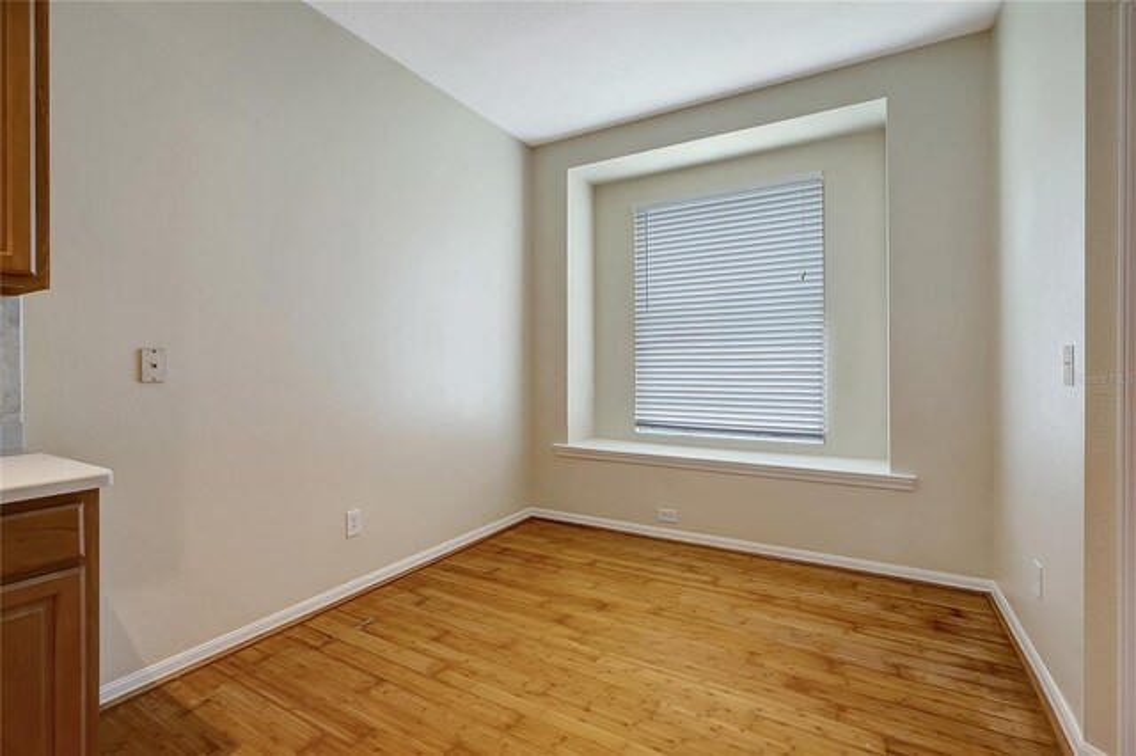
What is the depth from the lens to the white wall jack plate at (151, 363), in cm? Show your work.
Opposite edges: (152, 347), (152, 384)
True span across the view ~ 13.1 cm
Span in pixels = 384 - 347 = 37 px
Focal length ~ 530 px
Distance from the camera = focal length * true span / span in pixels = 530 * 13.1 / 37 = 187.6 cm
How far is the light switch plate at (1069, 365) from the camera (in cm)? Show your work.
Opposite edges: (1069, 344), (1068, 386)
True span across the view ~ 12.5 cm
Span in pixels = sqrt((1069 - 1068)**2 + (386 - 344)**2) = 42 px
Distance from the camera = focal length * true span / span in pixels = 530 * 12.5 / 42 = 157.7 cm
